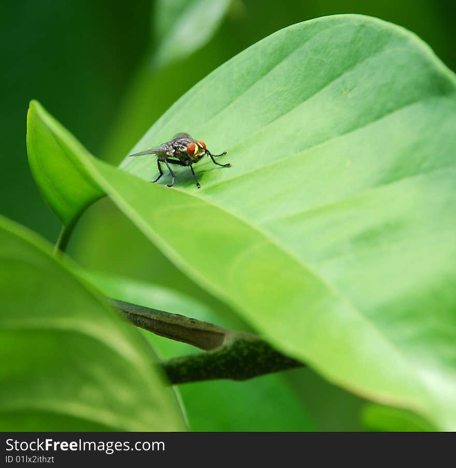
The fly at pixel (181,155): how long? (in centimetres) 1.4cm
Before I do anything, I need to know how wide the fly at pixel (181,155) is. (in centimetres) 0.7cm
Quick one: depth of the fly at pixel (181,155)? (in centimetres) 13.1cm
